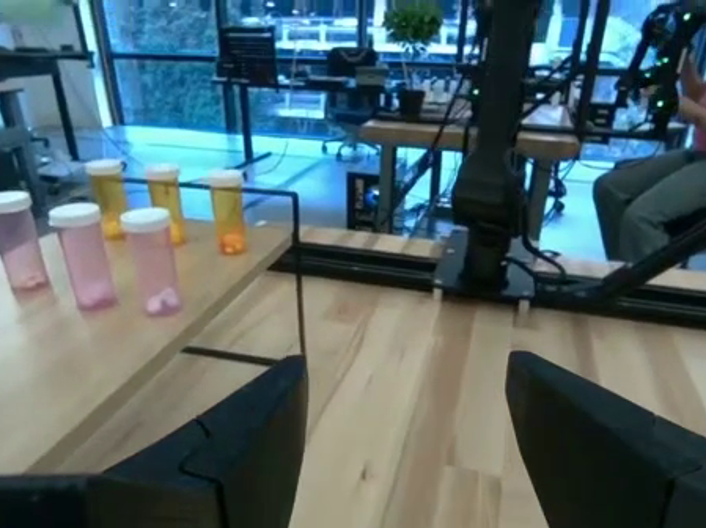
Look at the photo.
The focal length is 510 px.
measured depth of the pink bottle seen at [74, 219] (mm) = 297
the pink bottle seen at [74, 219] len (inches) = 2.5
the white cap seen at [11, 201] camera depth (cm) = 31.4
